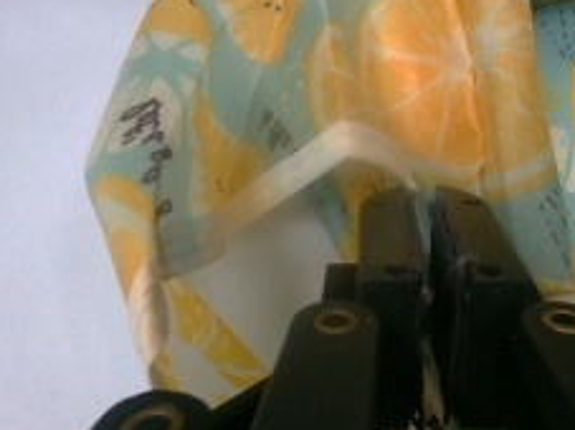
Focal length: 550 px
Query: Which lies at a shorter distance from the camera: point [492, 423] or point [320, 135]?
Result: point [492, 423]
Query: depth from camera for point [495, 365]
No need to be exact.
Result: ~0.07 m
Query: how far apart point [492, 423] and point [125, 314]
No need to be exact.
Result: ~0.08 m
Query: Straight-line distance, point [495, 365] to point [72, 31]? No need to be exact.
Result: ~0.14 m
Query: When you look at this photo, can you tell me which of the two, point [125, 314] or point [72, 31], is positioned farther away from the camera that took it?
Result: point [72, 31]
